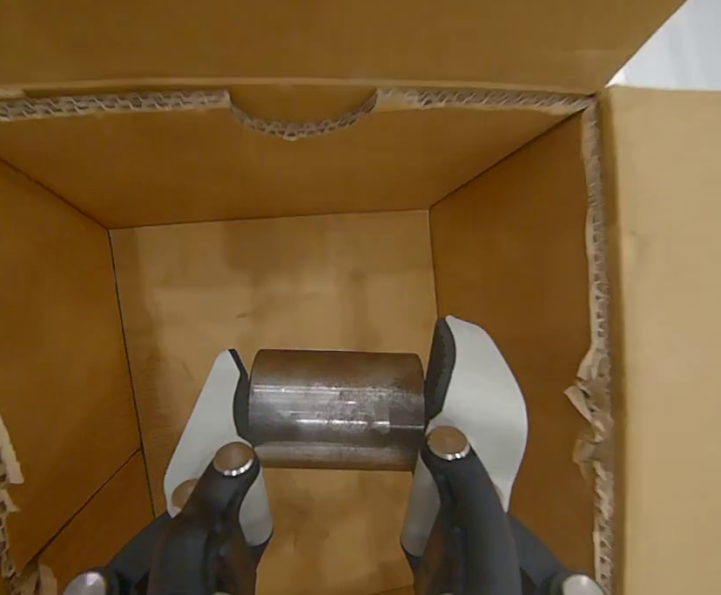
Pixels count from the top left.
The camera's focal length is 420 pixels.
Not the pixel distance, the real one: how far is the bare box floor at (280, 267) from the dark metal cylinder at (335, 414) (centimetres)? They're about 20.2 centimetres apart.
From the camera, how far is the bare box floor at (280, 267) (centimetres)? The camera is 29.6 centimetres from the bare box floor at (280, 267).
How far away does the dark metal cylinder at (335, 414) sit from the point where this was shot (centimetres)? I'd say 10.6 centimetres.
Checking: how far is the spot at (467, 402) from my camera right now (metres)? I'd estimate 0.085 metres.
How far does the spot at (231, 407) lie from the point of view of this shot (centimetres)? Maybe 9.7 centimetres.
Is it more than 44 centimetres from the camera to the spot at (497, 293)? Nope
